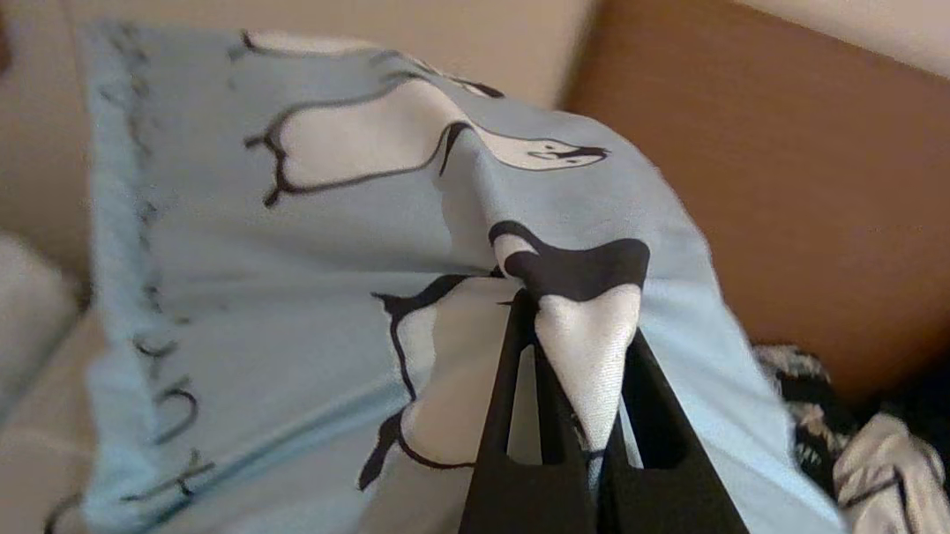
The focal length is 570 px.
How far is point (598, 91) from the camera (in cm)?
60.2
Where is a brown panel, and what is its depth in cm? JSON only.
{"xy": [845, 193], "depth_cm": 67.8}
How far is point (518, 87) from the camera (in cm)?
62.4
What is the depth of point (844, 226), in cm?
71.0
